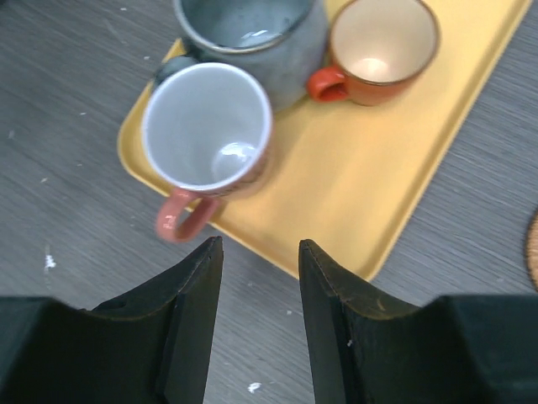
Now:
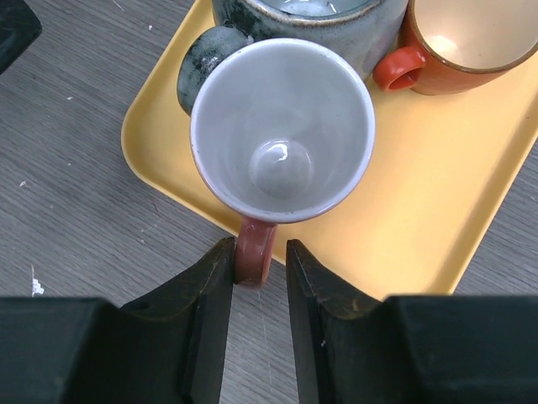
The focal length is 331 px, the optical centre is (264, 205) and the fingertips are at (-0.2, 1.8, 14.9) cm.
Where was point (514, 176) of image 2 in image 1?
[432, 170]
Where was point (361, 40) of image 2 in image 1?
[281, 63]
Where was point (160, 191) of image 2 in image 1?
[148, 186]
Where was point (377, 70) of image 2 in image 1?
[308, 85]
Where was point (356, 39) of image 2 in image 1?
[277, 63]
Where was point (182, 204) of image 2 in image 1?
[165, 196]
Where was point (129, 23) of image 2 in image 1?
[130, 55]
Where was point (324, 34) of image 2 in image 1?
[249, 60]
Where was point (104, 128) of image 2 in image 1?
[108, 136]
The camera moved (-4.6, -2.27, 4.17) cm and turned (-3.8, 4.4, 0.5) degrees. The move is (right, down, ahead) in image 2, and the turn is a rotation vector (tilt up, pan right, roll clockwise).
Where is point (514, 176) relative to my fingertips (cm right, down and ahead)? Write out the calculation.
Match in image 1: (432, 170)
Lens distortion: small
Without the rotation = (432, 170) rotated by (3.8, -4.4, -0.5) degrees = (402, 148)
Parallax in x = 402 − 514 = -112 px
Pixels from centre = 402 − 264 = 138 px
Depth = (focal length × move right − pixels from centre × move ahead) / parallax = (331 × (-4.6) − 138 × 4.17) / (-112) = (-1522.6 − 575.46) / (-112) = -2098.06 / (-112) = 18.7 cm
Right of the camera ≈ 14.3 cm
Down from the camera ≈ -1.7 cm
Offset = (right, down, depth) − fingertips = (14.3, -1.7, 18.7) − (-0.2, 1.8, 14.9) = (14.5, -3.5, 3.8) cm
Between the fingers? no
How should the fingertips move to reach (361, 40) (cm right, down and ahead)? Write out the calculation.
Match in image 1: (281, 63)
Lens distortion: small
Without the rotation = (281, 63) rotated by (3.8, -4.4, -0.5) degrees = (254, 36)
Parallax in x = 254 − 361 = -107 px
Pixels from centre = 254 − 264 = -10 px
Depth = (focal length × move right − pixels from centre × move ahead) / parallax = (331 × (-4.6) − (-10) × 4.17) / (-107) = (-1522.6 − (-41.7)) / (-107) = -1480.9 / (-107) = 13.8 cm
Right of the camera = (x − centre x) × depth / focal length = (361 − 264) × 13.8 / 331 = 4.0 cm
Down from the camera = (y − centre y) × depth / focal length = (40 − 205) × 13.8 / 331 = -6.9 cm
Offset = (right, down, depth) − fingertips = (4.0, -6.9, 13.8) − (-0.2, 1.8, 14.9) = (4.2, -8.7, -1.1) cm
Between the fingers? no
